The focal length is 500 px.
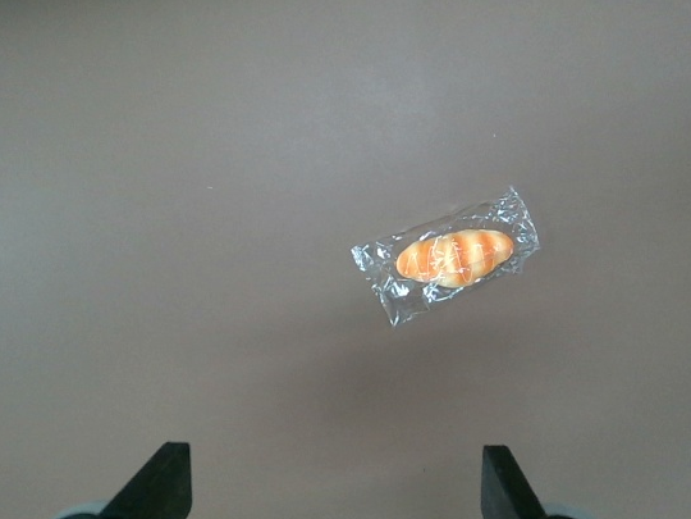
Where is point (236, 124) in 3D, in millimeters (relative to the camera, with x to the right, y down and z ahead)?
(-126, -156, 584)

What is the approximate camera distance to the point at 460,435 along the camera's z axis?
0.60 m

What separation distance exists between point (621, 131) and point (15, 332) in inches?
30.37

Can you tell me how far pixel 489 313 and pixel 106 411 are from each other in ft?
1.63

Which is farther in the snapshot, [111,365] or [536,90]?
[111,365]

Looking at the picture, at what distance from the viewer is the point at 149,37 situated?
0.58m

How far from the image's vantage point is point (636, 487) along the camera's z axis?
0.58 metres

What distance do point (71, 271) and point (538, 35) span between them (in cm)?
61.6

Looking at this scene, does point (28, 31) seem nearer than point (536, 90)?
No

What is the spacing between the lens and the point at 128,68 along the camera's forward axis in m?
0.59

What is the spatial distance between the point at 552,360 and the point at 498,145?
0.26m

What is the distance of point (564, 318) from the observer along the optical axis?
0.58 meters

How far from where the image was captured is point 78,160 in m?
0.60

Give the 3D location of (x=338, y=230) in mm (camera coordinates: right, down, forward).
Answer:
(-8, -35, 590)

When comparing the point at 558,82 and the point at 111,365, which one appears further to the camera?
the point at 111,365

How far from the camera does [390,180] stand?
0.58 meters

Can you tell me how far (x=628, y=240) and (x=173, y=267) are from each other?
54.3 centimetres

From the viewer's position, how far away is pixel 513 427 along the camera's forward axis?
0.59 metres

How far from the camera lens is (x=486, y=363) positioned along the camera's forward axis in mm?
588

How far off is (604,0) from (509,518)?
0.59 m

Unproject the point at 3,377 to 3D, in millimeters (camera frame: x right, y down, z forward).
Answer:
(-439, 151, 653)
